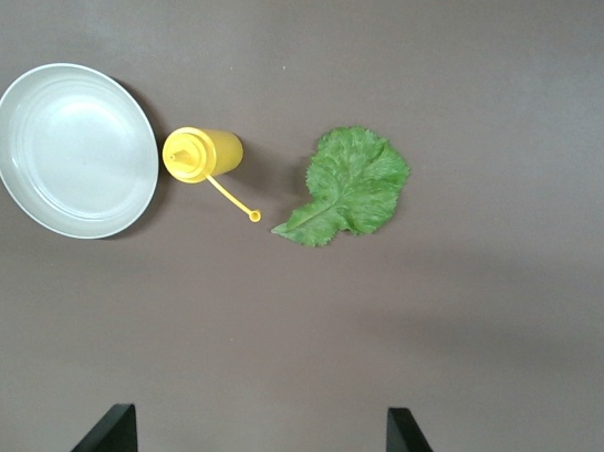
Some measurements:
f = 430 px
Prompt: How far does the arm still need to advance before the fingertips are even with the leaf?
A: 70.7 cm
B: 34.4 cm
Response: B

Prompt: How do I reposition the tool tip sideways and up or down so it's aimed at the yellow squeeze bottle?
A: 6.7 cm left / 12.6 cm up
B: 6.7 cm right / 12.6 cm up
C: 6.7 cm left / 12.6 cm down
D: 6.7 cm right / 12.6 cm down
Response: A

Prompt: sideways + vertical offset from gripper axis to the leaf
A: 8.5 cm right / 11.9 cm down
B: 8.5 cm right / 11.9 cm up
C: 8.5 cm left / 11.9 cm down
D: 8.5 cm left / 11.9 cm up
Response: B

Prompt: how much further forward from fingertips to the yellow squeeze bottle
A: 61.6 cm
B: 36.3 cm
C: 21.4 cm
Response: C

